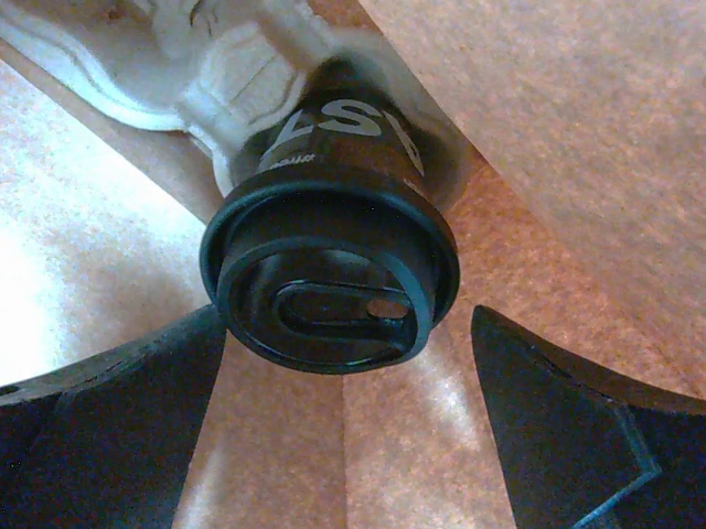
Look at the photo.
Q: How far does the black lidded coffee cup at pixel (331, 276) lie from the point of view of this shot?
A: About 12.5 centimetres.
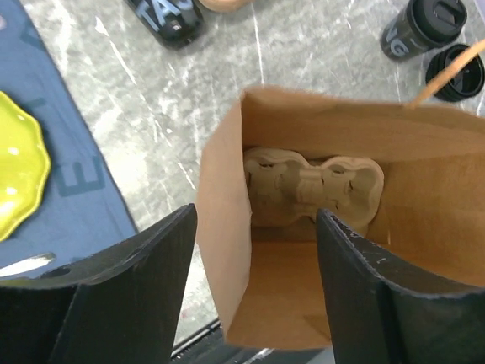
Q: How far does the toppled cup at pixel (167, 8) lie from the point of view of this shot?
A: About 38.7 centimetres.
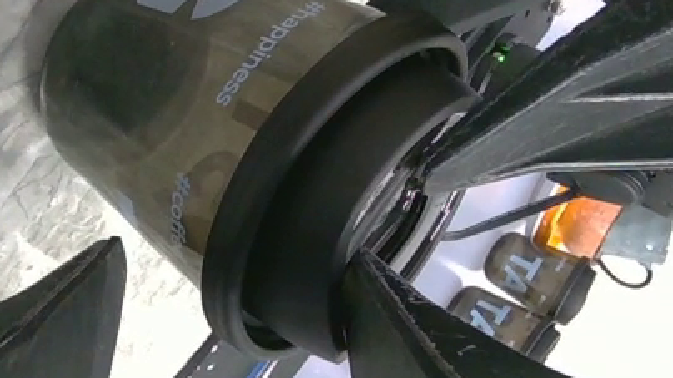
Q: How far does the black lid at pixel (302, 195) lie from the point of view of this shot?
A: About 12.8 centimetres.
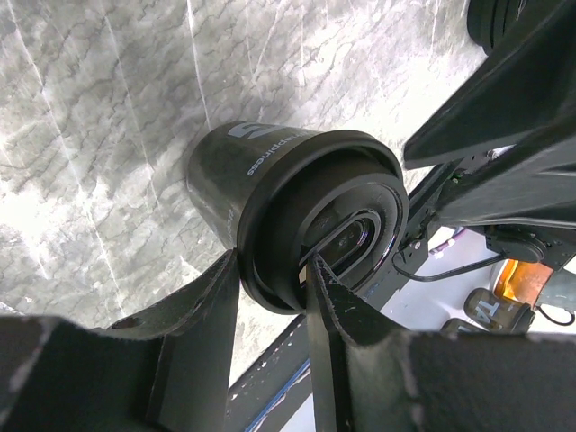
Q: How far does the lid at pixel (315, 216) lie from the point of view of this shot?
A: About 13.8 centimetres.
